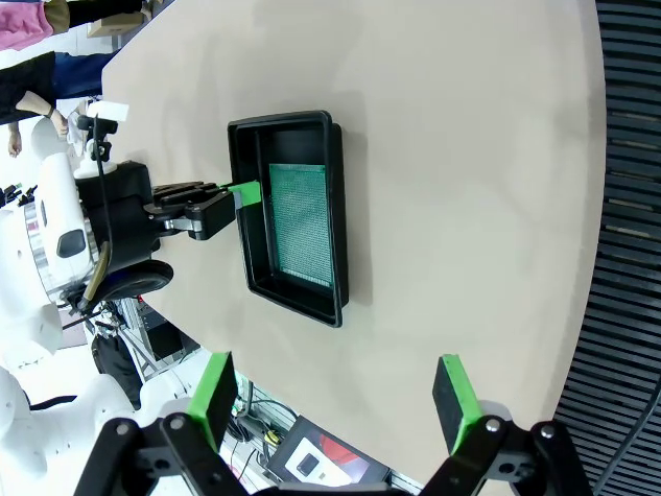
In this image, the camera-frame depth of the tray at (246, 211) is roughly 0.382 metres.
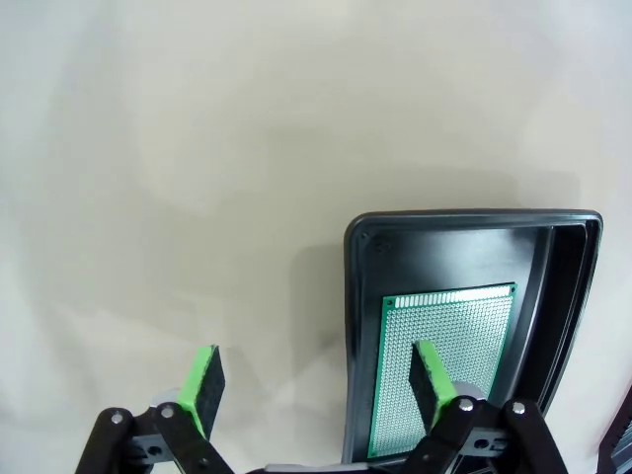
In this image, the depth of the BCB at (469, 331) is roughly 0.182 metres.
